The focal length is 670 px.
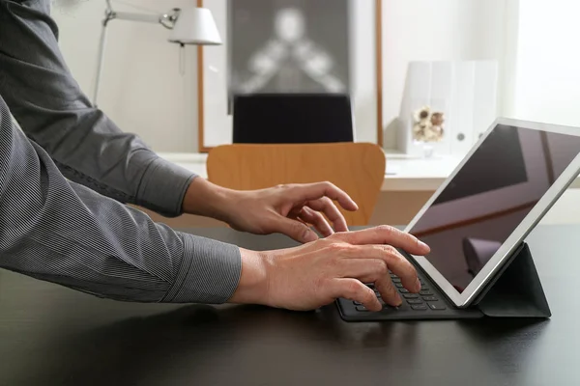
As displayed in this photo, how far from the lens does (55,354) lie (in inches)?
21.1

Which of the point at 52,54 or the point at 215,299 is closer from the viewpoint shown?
the point at 215,299

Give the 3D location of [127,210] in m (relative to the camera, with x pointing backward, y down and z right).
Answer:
(-0.62, 0.02, -0.15)

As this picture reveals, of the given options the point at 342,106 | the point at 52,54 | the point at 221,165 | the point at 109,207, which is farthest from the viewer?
the point at 342,106

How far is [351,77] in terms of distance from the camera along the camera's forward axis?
271 centimetres

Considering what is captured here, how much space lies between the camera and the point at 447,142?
254 cm

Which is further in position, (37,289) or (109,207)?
(37,289)

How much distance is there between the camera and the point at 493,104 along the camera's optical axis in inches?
99.5

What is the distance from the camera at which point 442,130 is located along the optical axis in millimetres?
2500

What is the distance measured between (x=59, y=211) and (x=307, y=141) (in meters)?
1.81

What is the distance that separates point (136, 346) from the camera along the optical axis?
0.55 metres

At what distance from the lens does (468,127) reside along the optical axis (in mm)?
2555

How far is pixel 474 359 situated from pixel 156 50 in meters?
2.40

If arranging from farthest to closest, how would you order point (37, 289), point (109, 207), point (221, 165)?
point (221, 165)
point (37, 289)
point (109, 207)

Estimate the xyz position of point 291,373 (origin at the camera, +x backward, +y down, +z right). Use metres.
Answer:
(-0.50, 0.13, 0.00)

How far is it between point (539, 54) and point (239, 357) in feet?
7.24

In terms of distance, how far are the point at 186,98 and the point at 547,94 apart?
1379 mm

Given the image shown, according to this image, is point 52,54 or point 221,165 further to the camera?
point 221,165

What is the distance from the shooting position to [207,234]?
1.02 m

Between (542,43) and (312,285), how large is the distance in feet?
6.78

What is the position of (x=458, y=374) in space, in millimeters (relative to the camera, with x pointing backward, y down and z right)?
(-493, 133, 123)

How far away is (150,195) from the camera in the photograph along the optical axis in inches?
41.8

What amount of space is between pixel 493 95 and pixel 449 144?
25 centimetres
